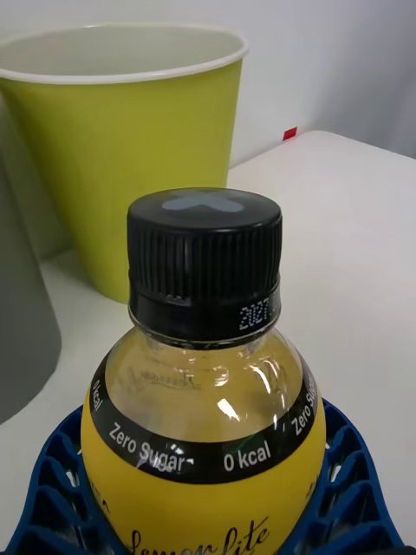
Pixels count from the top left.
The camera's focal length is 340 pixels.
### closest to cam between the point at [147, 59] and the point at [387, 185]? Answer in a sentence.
The point at [147, 59] is nearer.

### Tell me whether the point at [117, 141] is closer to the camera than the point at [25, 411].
Yes.

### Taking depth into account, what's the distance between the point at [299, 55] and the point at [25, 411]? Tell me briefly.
~63.8 cm

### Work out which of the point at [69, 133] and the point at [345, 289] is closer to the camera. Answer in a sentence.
That's the point at [69, 133].

